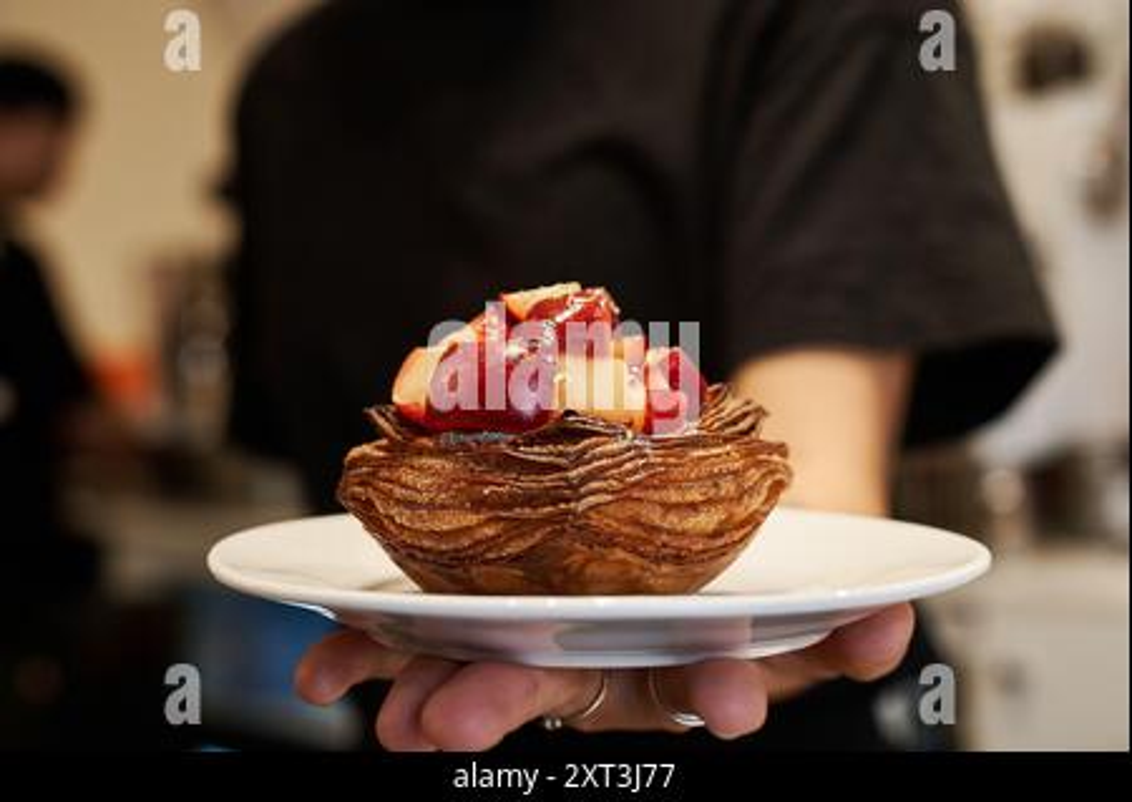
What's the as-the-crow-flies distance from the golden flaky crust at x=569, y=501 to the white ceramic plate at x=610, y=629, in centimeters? ~3.9 cm
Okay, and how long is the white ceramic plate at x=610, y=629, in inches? ~6.8 in
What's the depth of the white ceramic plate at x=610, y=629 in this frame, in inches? ~19.6 in
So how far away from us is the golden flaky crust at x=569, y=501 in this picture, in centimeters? ~52.6 cm
